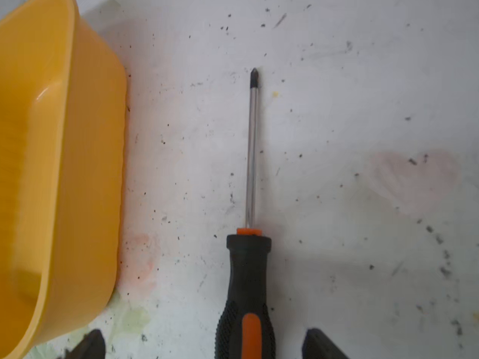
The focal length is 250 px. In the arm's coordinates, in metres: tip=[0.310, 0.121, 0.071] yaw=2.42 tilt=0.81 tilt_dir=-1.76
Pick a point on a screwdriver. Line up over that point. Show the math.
Screwdriver: pixel (245, 333)
Going straight down, the gripper lands at: (236, 319)
Gap right in the picture ~ 0.005 m
Gap up in the picture ~ -0.005 m
Picture right, in the arm's axes = (cos(yaw), sin(yaw)) = (cos(2.42), sin(2.42)) = (-0.751, 0.661)
Picture up, in the arm's axes = (-sin(yaw), cos(yaw)) = (-0.661, -0.751)
Move = gap right * picture right + gap up * picture up = 0.005 * (-0.751, 0.661) + (-0.005) * (-0.661, -0.751) = (0.000, 0.007) m
Goal = tip + move = (0.310, 0.121) + (0.000, 0.007) = (0.310, 0.128) m
Distance to move = sqrt(0.000**2 + 0.007**2) = 0.007 m
Lined up before the move (within 0.02 m)? 0.007 < 0.02, so yes
